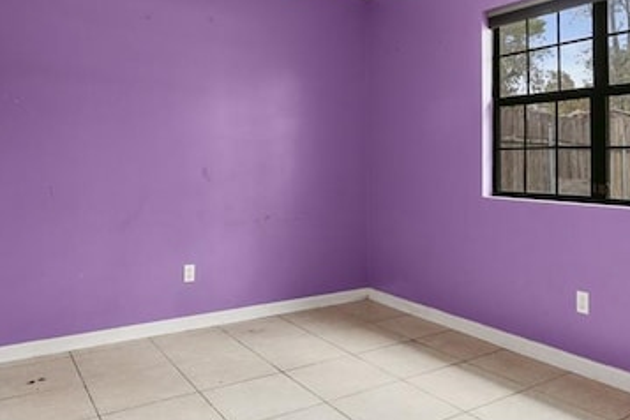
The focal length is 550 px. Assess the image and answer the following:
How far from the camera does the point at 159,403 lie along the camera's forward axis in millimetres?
2884

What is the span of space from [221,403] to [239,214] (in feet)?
5.35

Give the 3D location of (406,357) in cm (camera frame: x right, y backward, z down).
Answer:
(56, -338, 88)

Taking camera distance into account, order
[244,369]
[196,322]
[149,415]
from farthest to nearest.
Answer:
[196,322] > [244,369] > [149,415]

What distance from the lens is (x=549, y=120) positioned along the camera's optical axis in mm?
3272

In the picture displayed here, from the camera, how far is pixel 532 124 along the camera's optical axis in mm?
3378

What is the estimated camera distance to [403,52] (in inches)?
166

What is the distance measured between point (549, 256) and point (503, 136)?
880mm

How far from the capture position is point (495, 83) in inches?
141

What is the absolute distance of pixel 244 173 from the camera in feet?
13.8

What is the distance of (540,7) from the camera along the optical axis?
314 cm

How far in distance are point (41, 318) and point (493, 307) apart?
2.81 meters

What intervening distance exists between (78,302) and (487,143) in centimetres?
283

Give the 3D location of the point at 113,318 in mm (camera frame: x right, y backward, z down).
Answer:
(-1295, -3828, 694)

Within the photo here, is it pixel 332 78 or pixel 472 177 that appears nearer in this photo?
pixel 472 177

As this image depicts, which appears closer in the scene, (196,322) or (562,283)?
(562,283)

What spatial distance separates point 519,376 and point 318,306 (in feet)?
6.15

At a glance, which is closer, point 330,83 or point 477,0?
point 477,0

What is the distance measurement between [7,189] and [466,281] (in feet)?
9.61

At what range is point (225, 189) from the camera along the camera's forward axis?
4135 mm

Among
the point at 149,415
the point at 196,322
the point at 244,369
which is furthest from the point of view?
the point at 196,322

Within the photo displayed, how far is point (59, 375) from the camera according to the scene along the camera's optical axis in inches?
130

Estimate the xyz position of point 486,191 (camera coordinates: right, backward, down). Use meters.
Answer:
(1.15, -3.61, -0.13)
